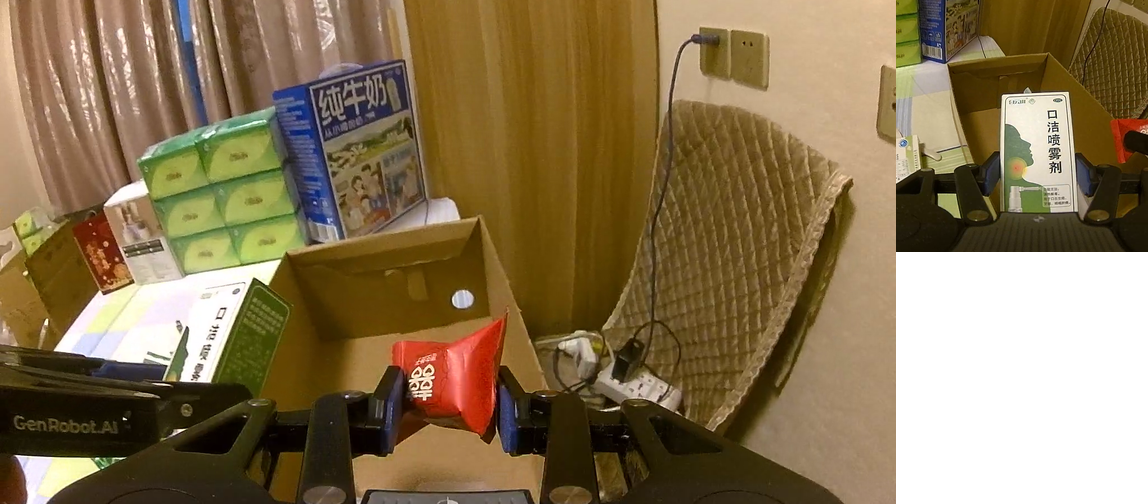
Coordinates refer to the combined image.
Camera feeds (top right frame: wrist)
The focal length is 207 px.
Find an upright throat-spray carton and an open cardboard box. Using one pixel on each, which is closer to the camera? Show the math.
Upright throat-spray carton: pixel (1038, 151), depth ~ 14.6 cm
Open cardboard box: pixel (1091, 121), depth ~ 35.3 cm
Depths: 14.6 < 35.3
Closer to the camera: upright throat-spray carton
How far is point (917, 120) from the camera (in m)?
0.388
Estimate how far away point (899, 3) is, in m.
0.379
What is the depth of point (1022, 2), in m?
0.711
